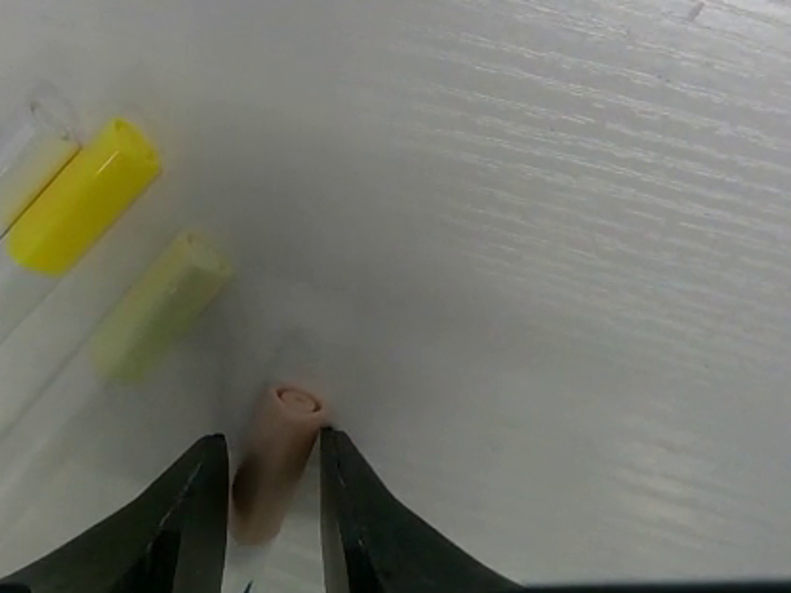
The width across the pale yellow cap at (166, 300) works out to 1.3 centimeters.
